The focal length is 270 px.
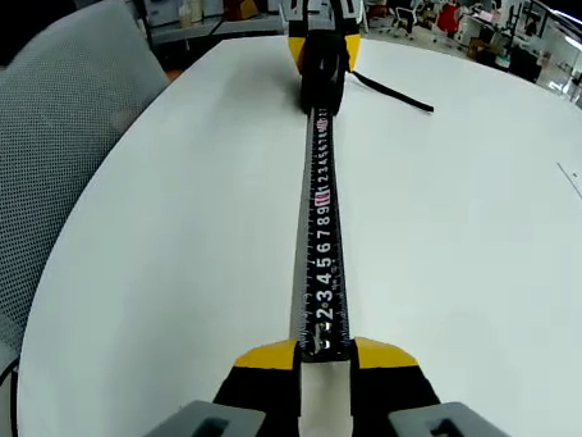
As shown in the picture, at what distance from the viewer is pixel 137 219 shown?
19.2cm

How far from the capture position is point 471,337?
0.126 m

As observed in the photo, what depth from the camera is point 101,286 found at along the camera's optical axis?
0.508 feet

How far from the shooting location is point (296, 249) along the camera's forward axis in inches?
6.82

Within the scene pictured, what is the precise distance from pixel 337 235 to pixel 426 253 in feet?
0.213

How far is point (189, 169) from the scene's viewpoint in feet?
0.744

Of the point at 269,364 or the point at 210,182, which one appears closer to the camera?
the point at 269,364

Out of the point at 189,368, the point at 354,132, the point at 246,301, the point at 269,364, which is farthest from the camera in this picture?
the point at 354,132

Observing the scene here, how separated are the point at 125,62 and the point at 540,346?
1.805 ft

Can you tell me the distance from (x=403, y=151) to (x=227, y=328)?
21.5 centimetres

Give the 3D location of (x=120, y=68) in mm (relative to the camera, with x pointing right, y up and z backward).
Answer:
(-251, 205, -284)

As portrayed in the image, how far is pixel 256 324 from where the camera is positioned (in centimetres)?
14.2

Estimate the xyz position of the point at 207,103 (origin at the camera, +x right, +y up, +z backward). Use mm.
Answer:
(-109, 143, -310)

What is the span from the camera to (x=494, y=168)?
0.226 meters

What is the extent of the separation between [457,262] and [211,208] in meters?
0.182

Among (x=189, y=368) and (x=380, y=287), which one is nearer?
(x=189, y=368)

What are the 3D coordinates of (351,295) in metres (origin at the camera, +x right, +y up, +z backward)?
(0.034, -0.045, -0.152)

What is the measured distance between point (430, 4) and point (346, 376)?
5.596 metres

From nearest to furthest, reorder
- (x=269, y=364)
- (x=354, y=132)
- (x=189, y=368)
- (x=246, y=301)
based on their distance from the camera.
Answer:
1. (x=269, y=364)
2. (x=189, y=368)
3. (x=246, y=301)
4. (x=354, y=132)

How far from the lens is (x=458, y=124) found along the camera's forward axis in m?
0.280

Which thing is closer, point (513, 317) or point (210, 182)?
point (513, 317)

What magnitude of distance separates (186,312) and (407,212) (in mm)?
168

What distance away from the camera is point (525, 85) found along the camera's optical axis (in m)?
0.479
